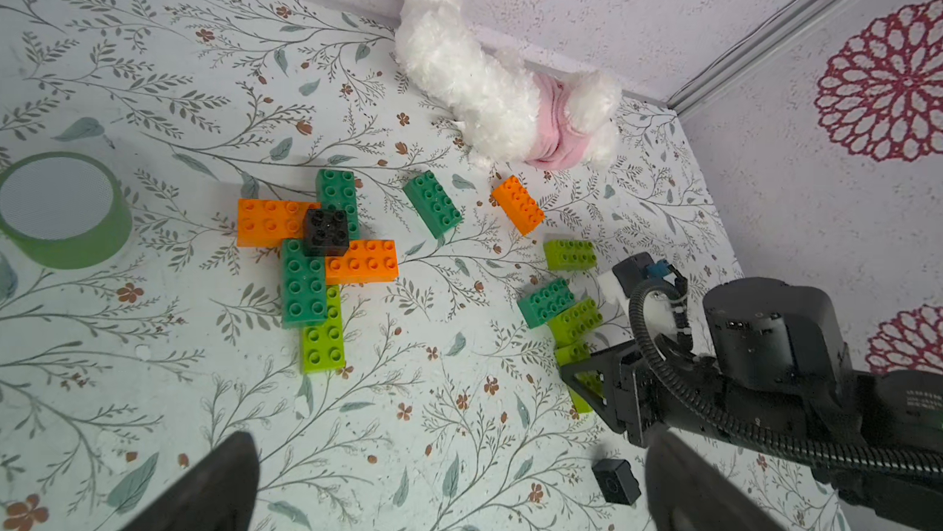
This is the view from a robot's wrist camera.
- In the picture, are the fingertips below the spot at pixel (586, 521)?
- no
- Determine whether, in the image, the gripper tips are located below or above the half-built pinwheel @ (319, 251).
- below
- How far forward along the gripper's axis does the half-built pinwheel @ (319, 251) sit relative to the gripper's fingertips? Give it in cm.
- roughly 21.9 cm
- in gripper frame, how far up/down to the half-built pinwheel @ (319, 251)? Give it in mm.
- down: 80 mm
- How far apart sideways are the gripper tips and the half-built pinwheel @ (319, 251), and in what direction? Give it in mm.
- left: 111 mm
